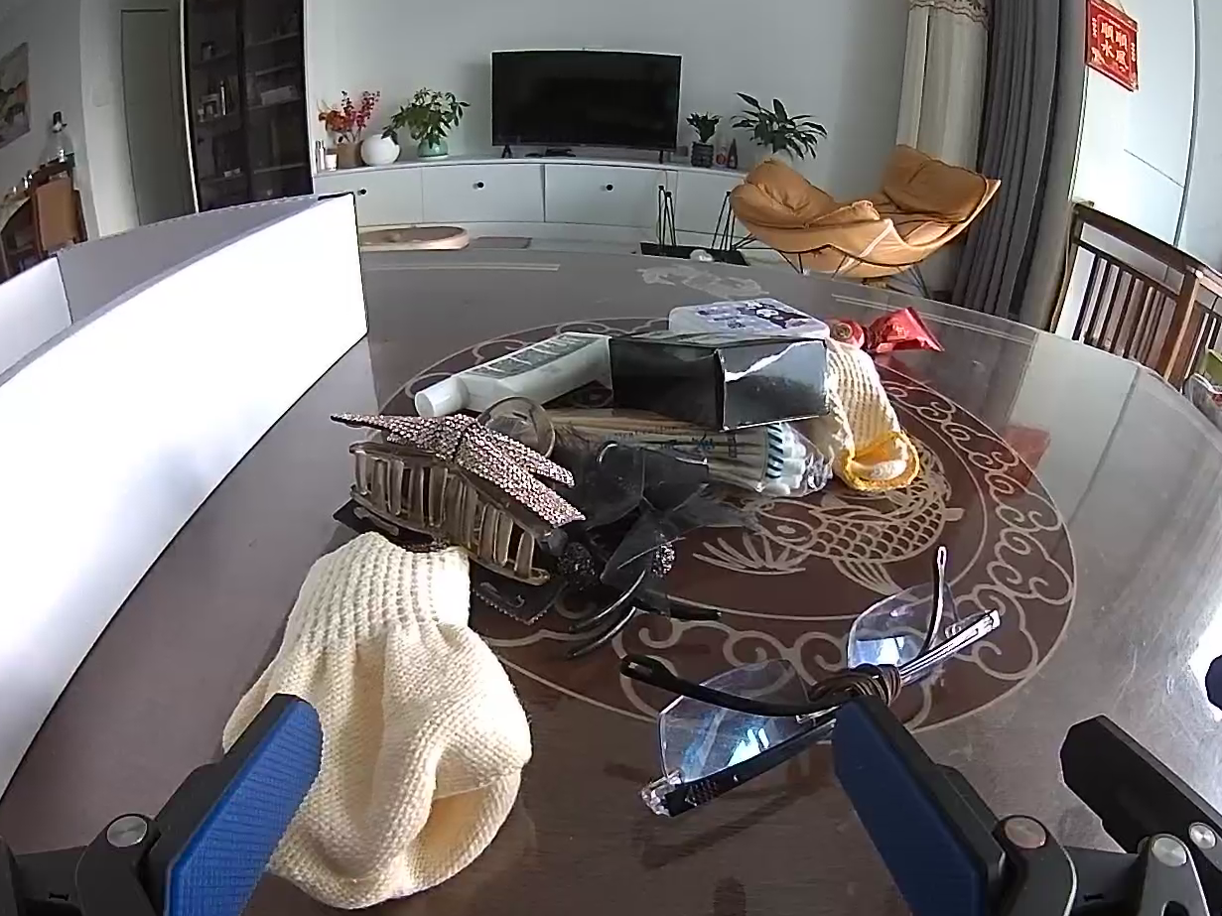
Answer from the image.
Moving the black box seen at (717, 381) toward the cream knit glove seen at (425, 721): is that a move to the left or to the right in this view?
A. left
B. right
A
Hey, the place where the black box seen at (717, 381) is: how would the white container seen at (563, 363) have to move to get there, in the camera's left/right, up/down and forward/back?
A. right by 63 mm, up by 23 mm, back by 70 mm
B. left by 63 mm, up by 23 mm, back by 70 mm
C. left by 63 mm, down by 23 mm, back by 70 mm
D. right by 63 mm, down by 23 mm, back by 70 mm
D
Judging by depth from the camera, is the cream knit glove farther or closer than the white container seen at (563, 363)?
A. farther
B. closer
B
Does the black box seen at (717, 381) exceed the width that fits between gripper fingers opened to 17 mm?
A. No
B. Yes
B
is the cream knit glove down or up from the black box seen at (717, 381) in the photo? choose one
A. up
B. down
B
